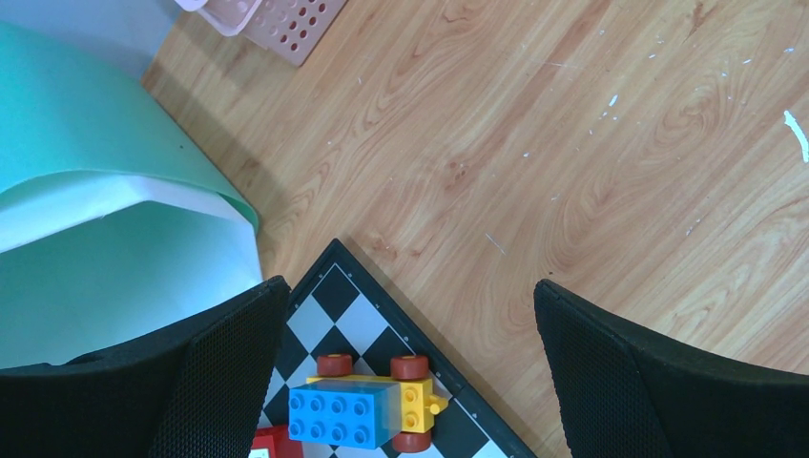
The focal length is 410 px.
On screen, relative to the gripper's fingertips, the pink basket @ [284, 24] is higher.
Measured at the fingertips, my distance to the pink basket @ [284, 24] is 32 centimetres.
